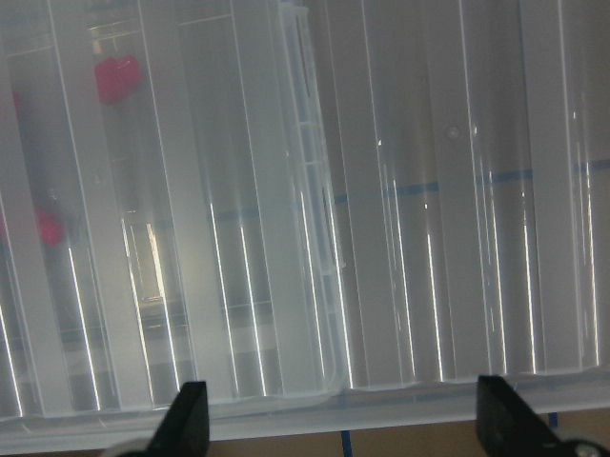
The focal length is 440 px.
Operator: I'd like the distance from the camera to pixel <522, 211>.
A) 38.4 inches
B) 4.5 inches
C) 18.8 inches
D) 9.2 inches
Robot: C
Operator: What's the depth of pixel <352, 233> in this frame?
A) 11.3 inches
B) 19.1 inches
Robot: B
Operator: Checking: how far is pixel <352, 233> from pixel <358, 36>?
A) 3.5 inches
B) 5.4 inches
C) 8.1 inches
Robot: C
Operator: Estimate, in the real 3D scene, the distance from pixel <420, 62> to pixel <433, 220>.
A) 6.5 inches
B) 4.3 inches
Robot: A
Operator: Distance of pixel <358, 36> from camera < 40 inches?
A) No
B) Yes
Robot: B
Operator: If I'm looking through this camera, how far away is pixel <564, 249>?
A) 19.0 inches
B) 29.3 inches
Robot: A
